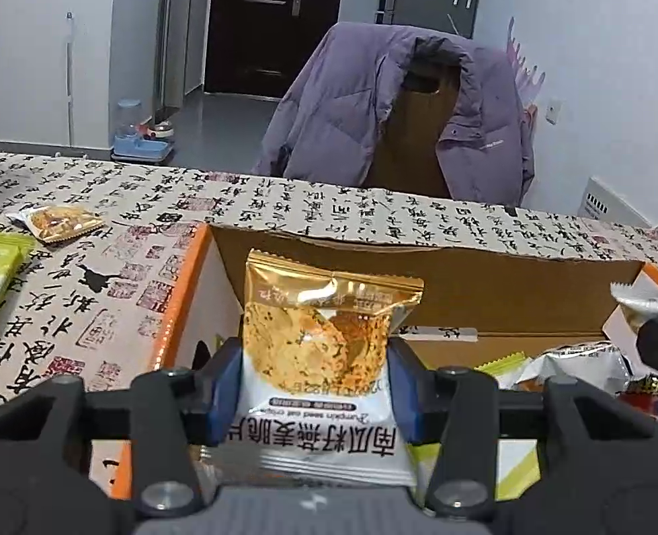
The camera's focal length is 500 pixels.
Is it the point at x=376, y=477 or the point at x=301, y=111 that's closer to the camera?
A) the point at x=376, y=477 B) the point at x=301, y=111
Answer: A)
Tell me: the point at x=439, y=353 or the point at x=281, y=31, which is nearer the camera?
A) the point at x=439, y=353 B) the point at x=281, y=31
Answer: A)
In terms of distance from the camera, by what margin does the point at x=216, y=76 exceed the point at x=218, y=426?
A) 97.7 inches B) 167.2 inches
Answer: B)
What depth does the camera see the point at x=375, y=113 at?
A) 75.4 inches B) 41.5 inches
Answer: B)
How far do you reckon the point at x=439, y=353 is from the point at x=218, y=426?
A) 19.8 inches B) 9.6 inches C) 41.0 inches
Answer: B)
